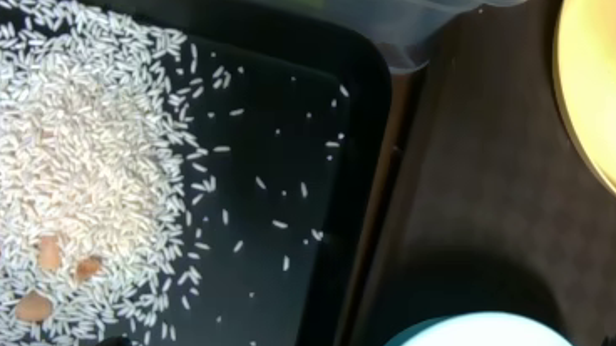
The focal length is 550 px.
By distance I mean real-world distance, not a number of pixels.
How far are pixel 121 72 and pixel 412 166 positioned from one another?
0.141 metres

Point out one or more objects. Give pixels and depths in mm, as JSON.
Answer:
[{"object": "black tray", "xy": [312, 121], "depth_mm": 261}]

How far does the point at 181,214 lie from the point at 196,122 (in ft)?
0.139

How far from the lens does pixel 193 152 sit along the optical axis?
0.834 ft

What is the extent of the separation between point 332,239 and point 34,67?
5.96 inches

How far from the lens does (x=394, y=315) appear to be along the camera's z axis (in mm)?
258

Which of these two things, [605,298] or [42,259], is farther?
[605,298]

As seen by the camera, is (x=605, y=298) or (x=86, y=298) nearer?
(x=86, y=298)

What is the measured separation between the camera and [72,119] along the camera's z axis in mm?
249

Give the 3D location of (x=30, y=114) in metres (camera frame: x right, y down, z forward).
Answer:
(-0.118, -0.025, 0.248)

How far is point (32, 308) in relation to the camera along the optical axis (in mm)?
244

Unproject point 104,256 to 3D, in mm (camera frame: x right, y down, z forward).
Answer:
(-88, 37, 248)

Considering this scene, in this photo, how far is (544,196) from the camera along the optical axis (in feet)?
0.887

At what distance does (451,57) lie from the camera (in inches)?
10.56

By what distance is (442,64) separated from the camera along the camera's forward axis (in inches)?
10.52

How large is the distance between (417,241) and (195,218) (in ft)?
0.345

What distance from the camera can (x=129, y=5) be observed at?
25.2cm
